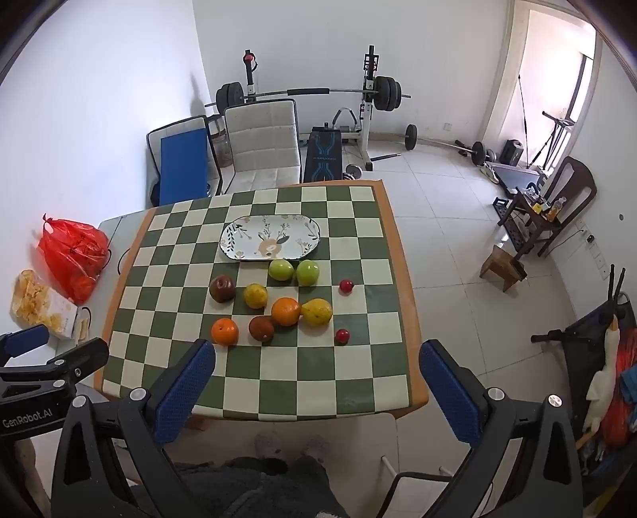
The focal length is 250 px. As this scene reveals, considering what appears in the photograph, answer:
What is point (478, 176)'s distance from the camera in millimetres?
2058

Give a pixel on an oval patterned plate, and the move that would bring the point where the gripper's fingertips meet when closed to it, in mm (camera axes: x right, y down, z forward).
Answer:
[270, 238], offset (-128, -125, 537)

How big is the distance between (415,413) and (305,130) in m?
2.515

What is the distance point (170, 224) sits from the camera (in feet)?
2.381

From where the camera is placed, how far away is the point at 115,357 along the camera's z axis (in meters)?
0.477

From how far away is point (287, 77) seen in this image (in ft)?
5.650

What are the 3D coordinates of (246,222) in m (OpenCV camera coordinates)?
(-0.204, -0.140, 0.687)

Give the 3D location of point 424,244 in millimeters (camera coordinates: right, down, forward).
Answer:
(747, -181, 1568)

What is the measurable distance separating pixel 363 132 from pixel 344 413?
2257 mm

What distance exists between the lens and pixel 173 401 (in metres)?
0.072

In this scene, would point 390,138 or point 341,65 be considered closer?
point 341,65

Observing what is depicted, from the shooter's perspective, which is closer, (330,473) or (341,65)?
(330,473)

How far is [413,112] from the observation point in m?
2.039

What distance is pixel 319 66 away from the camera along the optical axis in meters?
1.641

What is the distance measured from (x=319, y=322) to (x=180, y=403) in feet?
1.431

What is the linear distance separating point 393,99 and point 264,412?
2106mm

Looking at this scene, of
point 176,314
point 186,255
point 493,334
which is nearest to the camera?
point 176,314

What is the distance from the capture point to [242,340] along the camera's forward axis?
0.522 metres
